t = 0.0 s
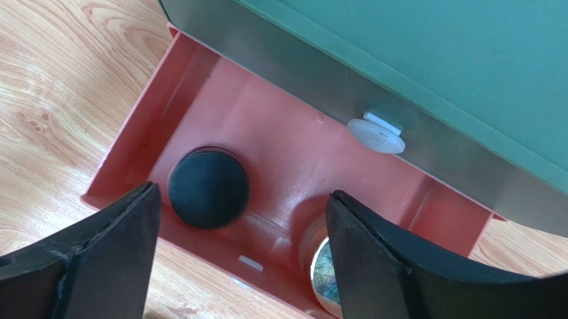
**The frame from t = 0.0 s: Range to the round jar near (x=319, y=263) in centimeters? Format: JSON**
{"estimate_cm": 20.7}

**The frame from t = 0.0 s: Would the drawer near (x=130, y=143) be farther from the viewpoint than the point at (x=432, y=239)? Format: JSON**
{"estimate": false}

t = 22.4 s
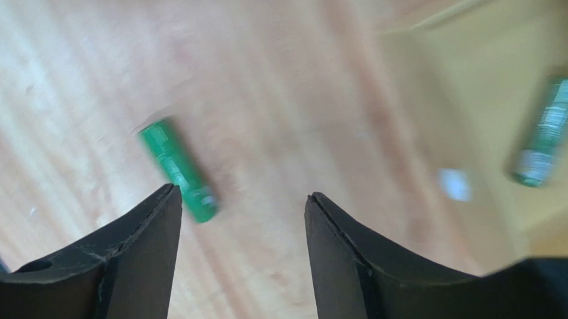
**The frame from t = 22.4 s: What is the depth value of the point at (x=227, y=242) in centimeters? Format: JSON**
{"estimate_cm": 25.9}

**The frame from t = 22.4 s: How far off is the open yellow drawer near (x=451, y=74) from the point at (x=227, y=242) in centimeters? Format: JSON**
{"estimate_cm": 18.0}

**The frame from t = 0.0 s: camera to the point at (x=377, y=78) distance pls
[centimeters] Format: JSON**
{"estimate_cm": 10.9}

